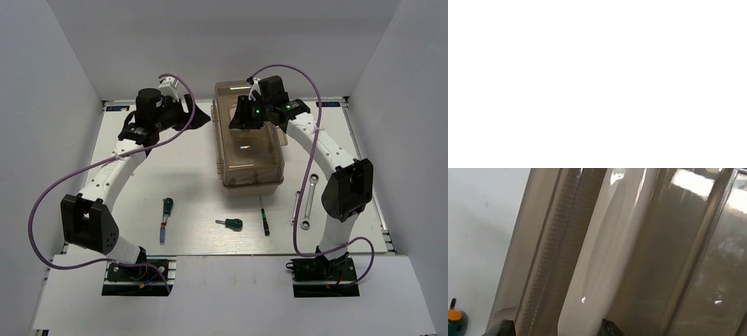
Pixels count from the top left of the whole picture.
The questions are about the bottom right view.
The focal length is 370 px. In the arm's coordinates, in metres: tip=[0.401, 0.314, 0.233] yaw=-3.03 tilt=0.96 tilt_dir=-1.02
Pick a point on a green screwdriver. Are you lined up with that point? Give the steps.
Green screwdriver: at (449, 330)
Going straight down, the gripper lands at: (562, 327)
Gap right in the image ≈ -0.296 m
Gap up in the image ≈ -0.053 m
Image right, in the arm's axes = (cos(yaw), sin(yaw)) = (cos(-3.03), sin(-3.03)) = (-0.994, -0.111)
Image up, in the arm's axes = (-sin(yaw), cos(yaw)) = (0.111, -0.994)
Move = gap right * image right + gap up * image up = -0.296 * (-0.994, -0.111) + (-0.053) * (0.111, -0.994) = (0.288, 0.086) m
New position = tip + move = (0.401, 0.314) + (0.288, 0.086) = (0.689, 0.400) m
Length of the move = sqrt(0.288^2 + 0.086^2) = 0.301 m
Lined up (within 0.02 m)? 0.301 >= 0.02, so no
